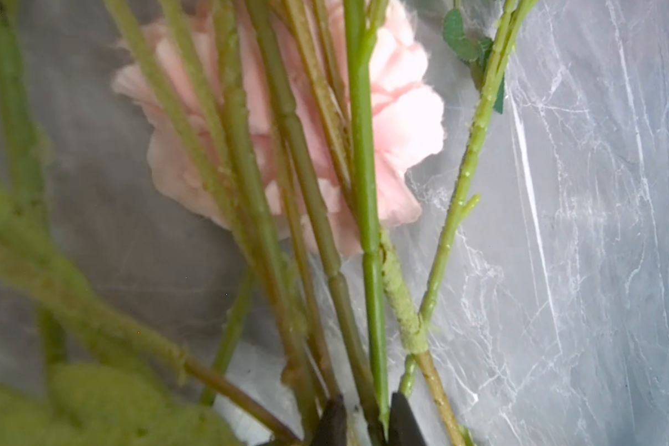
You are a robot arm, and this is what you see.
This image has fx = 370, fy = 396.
In this photo, is the pink bloom at <409, 135> on the left or the right side of the gripper?
Options: left | right
-> right
In the camera frame, which vertical direction should the end effector take to move away from the stem at <365, 160>: up or down?
Options: up | down
-> down
